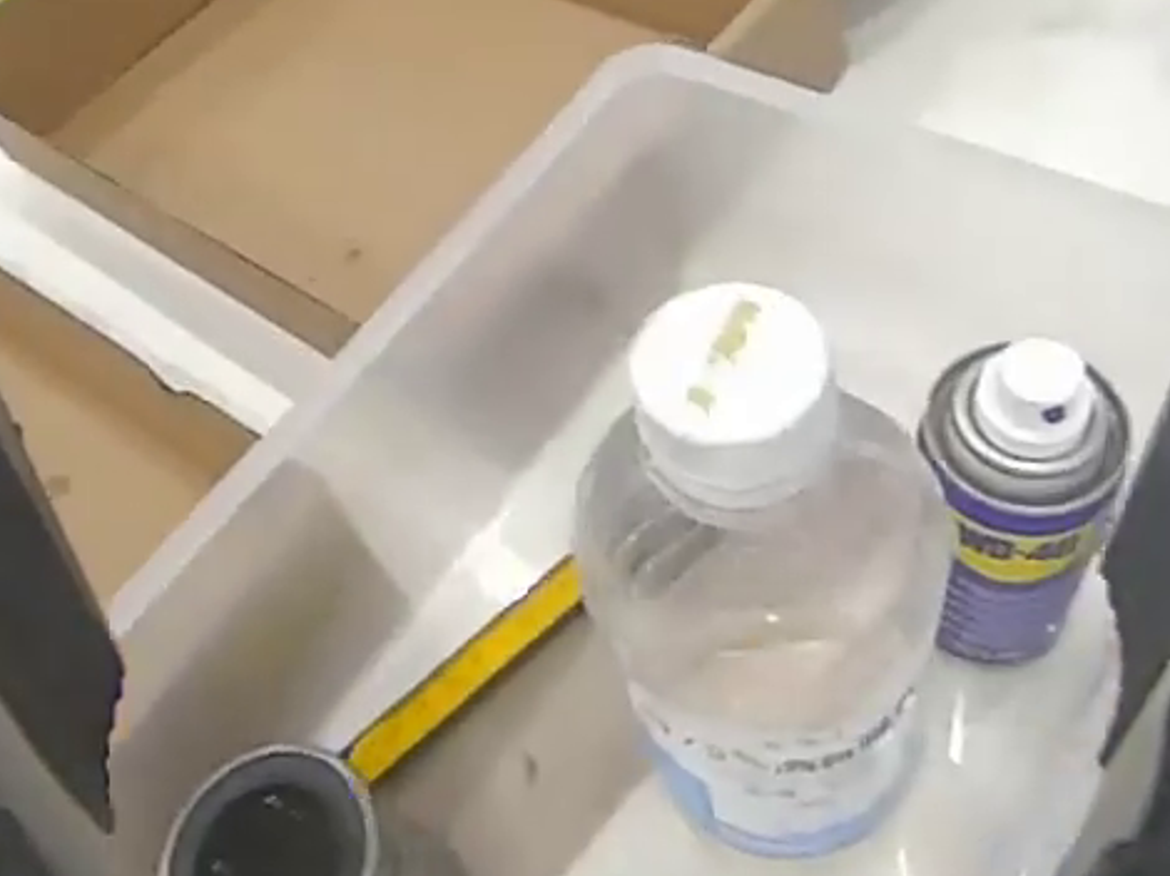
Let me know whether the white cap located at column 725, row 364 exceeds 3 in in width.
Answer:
no
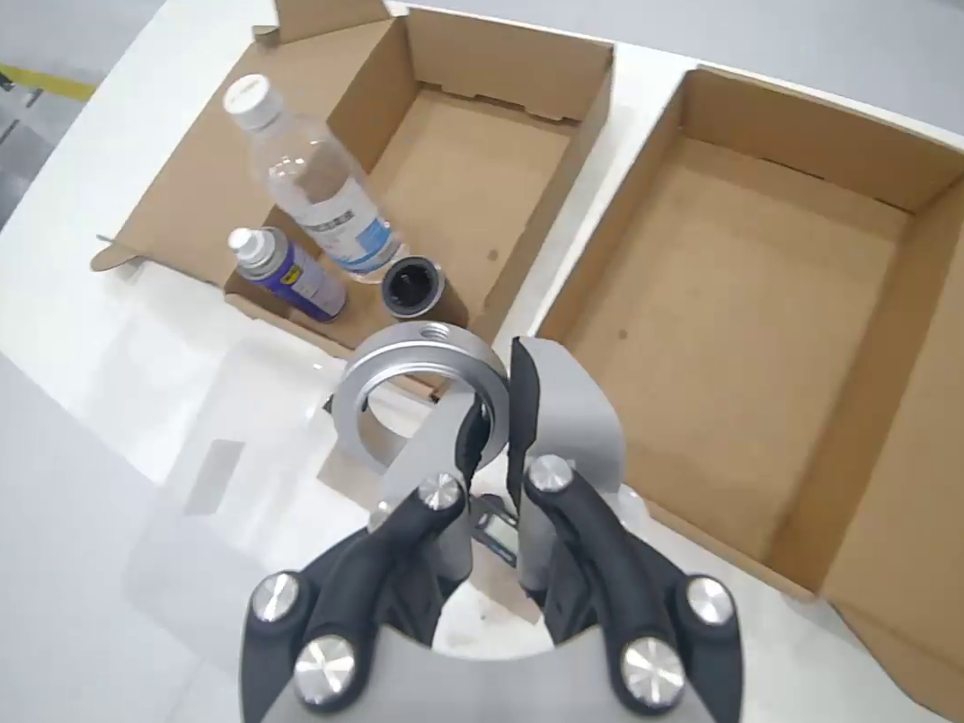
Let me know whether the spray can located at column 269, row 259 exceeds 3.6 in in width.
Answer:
no
